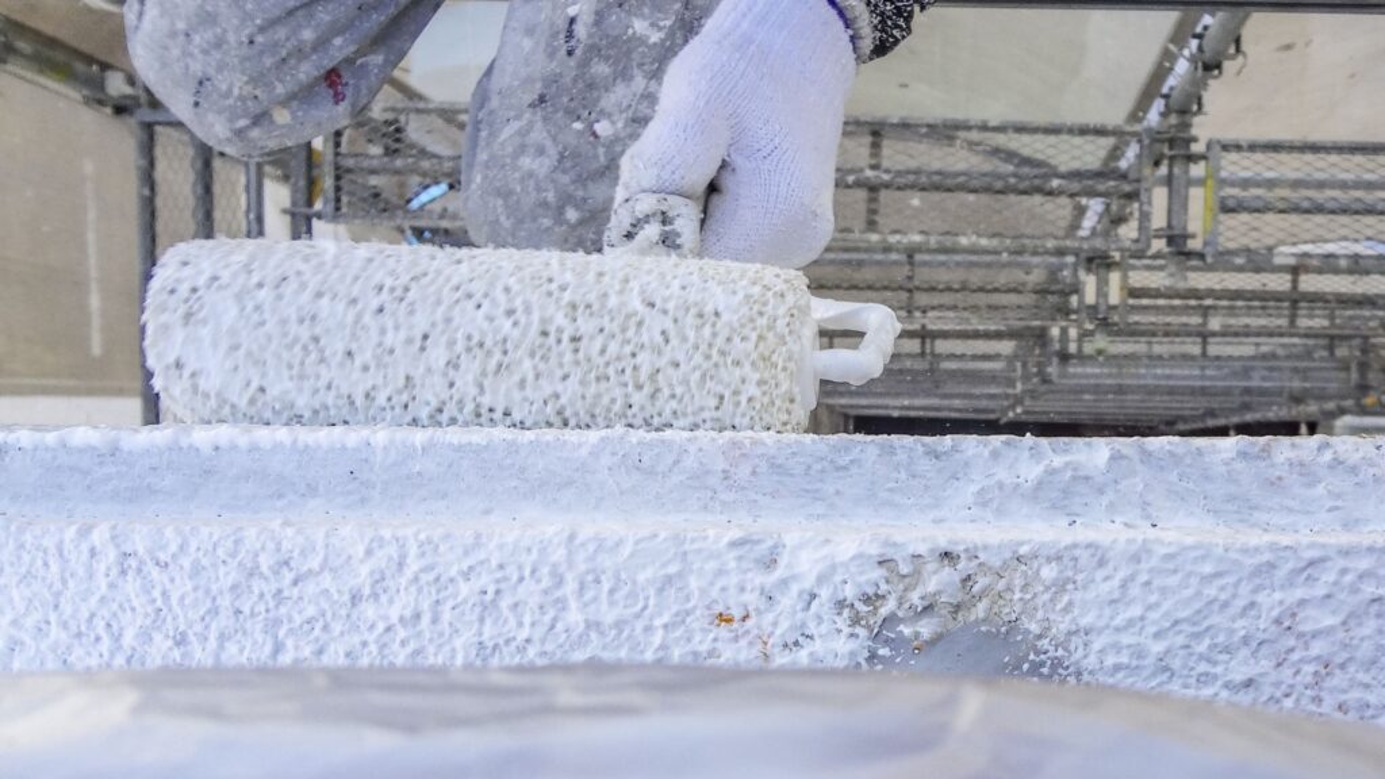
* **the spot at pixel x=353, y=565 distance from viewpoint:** 4 feet
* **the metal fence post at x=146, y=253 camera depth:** 8 feet
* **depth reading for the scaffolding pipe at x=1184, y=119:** 10 feet
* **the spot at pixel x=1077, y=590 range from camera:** 4 feet
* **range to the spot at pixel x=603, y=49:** 6 feet
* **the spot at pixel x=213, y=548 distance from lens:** 4 feet
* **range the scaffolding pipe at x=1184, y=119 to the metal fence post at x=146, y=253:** 7 feet
